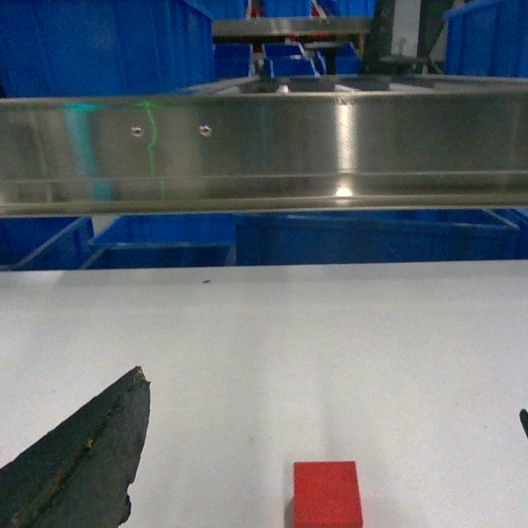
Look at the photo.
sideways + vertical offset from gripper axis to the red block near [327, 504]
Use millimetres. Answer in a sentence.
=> Move the gripper 5mm to the right and 143mm down.
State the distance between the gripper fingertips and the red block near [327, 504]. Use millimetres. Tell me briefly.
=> Around 158mm, I'd say.
